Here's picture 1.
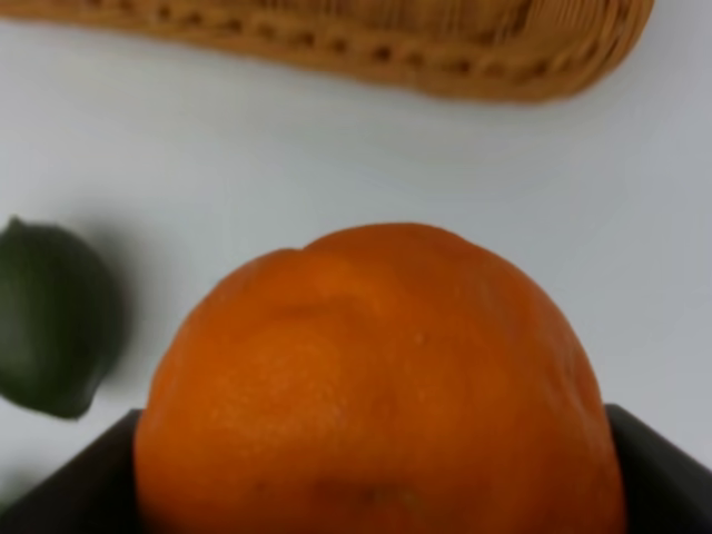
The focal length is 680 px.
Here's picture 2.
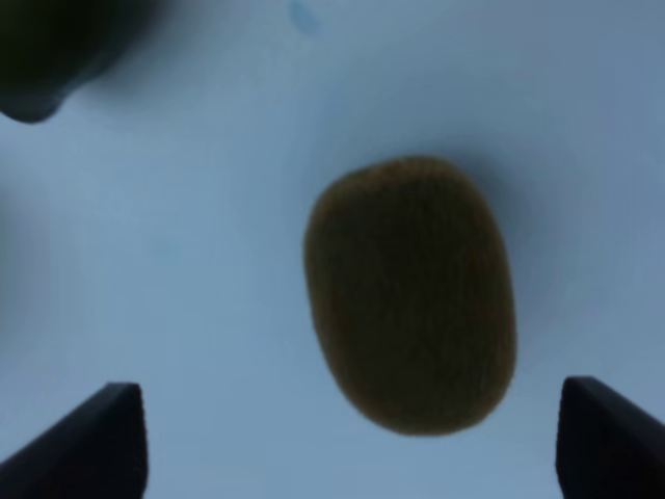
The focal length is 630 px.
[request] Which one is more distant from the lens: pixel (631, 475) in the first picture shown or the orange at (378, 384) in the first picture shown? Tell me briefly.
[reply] That would be pixel (631, 475) in the first picture shown.
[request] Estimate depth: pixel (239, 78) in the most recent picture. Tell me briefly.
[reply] Pixel (239, 78) in the most recent picture sits about 19.1 cm away.
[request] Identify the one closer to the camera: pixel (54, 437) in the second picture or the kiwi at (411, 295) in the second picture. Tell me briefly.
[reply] Pixel (54, 437) in the second picture is in front.
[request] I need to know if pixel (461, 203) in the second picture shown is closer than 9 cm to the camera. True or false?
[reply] false
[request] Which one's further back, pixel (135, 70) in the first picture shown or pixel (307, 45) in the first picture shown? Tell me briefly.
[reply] Pixel (135, 70) in the first picture shown is farther.
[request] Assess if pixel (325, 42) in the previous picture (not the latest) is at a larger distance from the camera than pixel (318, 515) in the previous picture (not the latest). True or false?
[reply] true
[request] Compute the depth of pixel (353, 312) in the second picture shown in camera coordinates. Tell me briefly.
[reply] Maybe 17.2 cm.
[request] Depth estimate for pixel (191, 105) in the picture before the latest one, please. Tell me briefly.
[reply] Approximately 29.9 cm.
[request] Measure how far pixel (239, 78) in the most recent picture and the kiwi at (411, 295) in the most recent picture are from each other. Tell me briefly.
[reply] It comes to 8.4 cm.
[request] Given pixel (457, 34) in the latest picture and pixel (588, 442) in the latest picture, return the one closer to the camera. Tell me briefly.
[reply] Pretty sure it's pixel (588, 442) in the latest picture.
